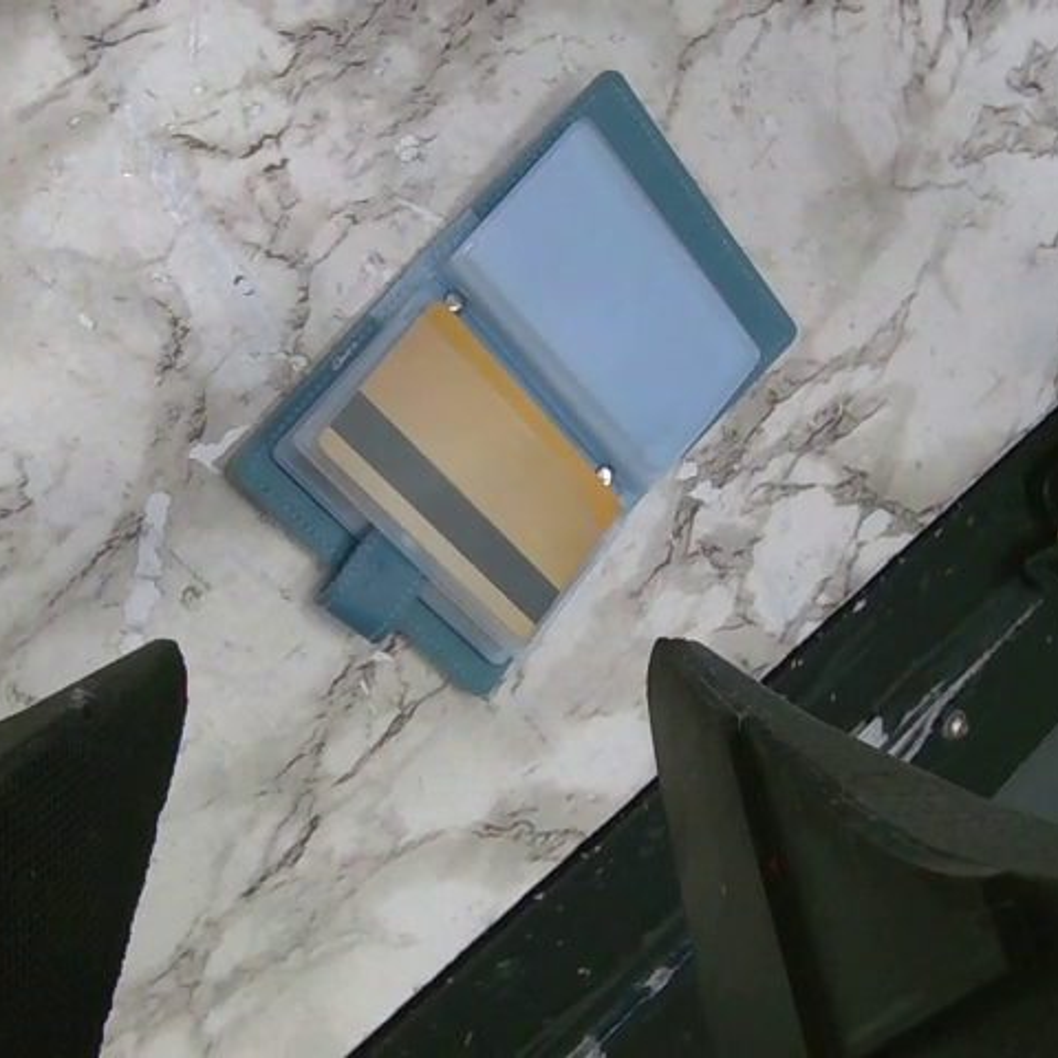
the card holder at (580, 325) len (inches)	7
the gold credit card at (444, 441)_width (inches)	2
the gold credit card at (444, 441) to the card holder at (580, 325) dist (inches)	2
